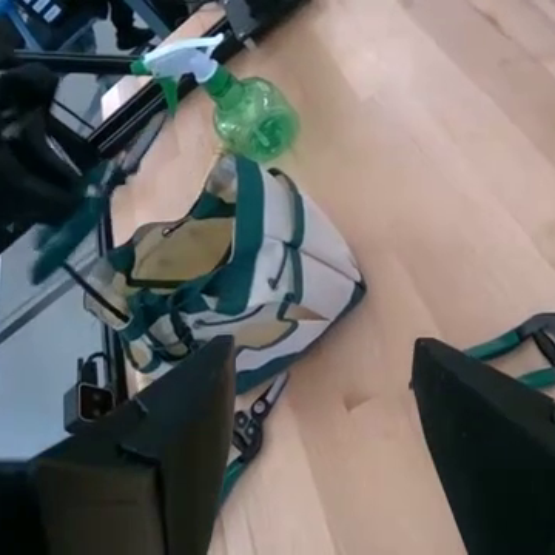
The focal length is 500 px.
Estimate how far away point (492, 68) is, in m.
0.457
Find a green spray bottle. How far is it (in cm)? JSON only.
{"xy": [256, 121], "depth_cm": 55.2}
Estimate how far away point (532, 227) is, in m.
0.377
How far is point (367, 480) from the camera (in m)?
0.368
